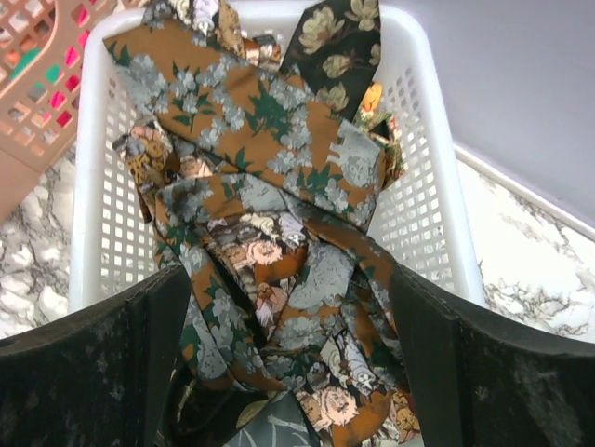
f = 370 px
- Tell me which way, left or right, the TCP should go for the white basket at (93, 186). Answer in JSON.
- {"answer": "left"}
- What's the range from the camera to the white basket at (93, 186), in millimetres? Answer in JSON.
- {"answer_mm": 243}
